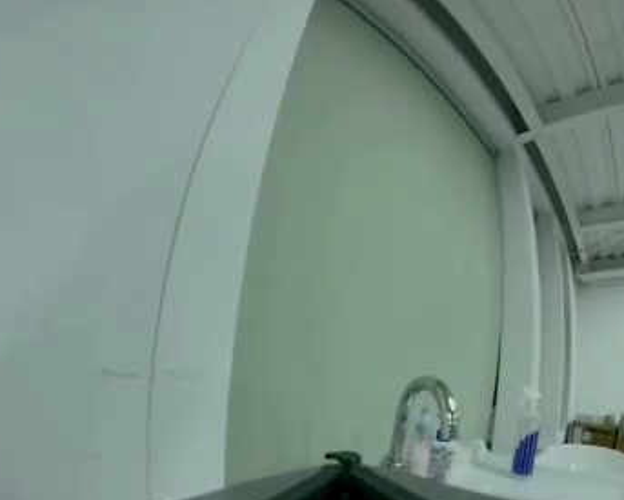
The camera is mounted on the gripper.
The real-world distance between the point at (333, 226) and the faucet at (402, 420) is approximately 0.496 meters.
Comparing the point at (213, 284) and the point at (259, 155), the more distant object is the point at (259, 155).
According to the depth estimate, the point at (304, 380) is 0.555 meters from the camera.
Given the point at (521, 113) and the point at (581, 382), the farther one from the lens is the point at (581, 382).
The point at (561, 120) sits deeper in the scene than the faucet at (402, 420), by 1.117 meters.
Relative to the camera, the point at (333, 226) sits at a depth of 0.722 meters.
